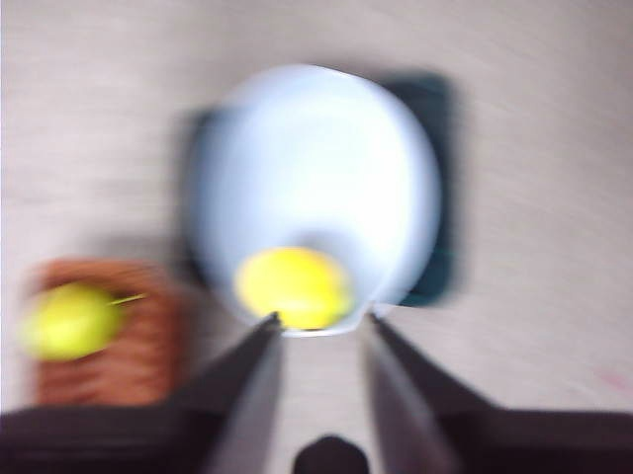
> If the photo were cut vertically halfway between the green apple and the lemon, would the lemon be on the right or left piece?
right
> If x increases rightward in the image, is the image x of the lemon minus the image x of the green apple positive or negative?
positive
